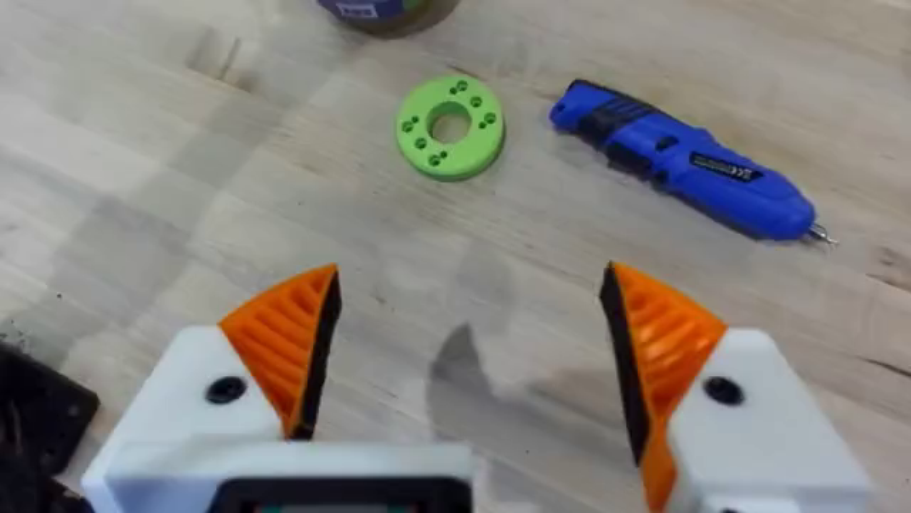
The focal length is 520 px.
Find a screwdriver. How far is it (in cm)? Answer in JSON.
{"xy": [688, 157], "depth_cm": 37.9}
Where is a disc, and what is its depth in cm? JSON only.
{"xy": [449, 127], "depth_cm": 44.8}
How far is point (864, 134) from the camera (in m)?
0.413
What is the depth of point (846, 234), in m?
0.399
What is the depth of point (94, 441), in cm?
42.8
